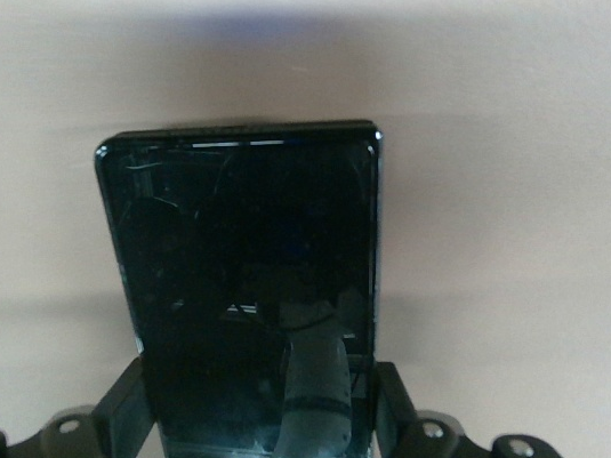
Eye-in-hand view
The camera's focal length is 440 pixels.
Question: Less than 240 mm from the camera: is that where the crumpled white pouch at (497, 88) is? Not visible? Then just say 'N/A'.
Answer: N/A

Question: Is point (337, 121) more in the foreground than point (231, 441)?
Answer: yes

Question: What's the camera depth reading for the black phone at (241, 262)? (in mm)
Not visible? Then just say 'N/A'.
Answer: 119 mm

Question: Camera-to-point (533, 198) range? (in mm)
Answer: 150 mm

